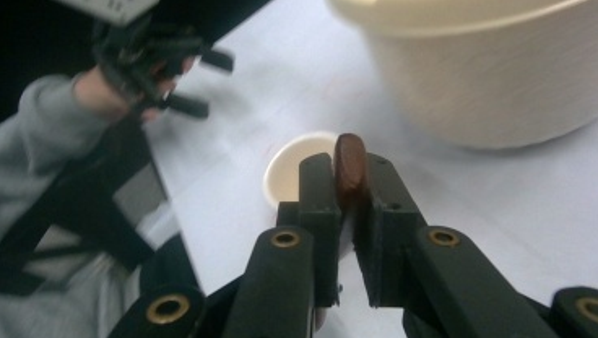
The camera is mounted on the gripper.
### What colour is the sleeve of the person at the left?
The sleeve is grey.

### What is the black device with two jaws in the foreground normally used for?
It is a gripper, normally used for grasping and picking up objects.

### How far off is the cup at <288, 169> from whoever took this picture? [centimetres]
26 centimeters

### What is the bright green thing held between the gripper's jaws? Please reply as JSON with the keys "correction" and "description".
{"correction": "The thing between the jaws is brown, not bright green.", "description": "a small reddish-brown object with a rounded end"}

